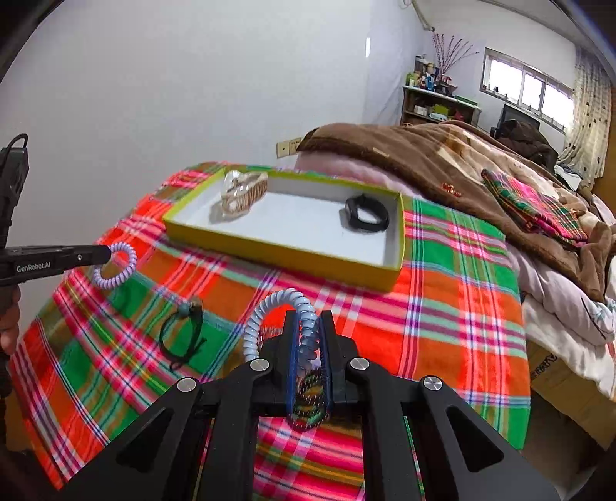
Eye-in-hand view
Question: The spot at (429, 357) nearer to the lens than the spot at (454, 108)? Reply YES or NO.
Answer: YES

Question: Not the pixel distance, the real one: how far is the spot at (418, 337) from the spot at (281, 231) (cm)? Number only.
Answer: 18.7

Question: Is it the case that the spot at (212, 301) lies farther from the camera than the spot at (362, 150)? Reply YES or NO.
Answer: NO

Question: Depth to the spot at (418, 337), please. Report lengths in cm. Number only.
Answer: 17.8

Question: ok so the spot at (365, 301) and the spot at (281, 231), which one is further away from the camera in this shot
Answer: spot at (281, 231)

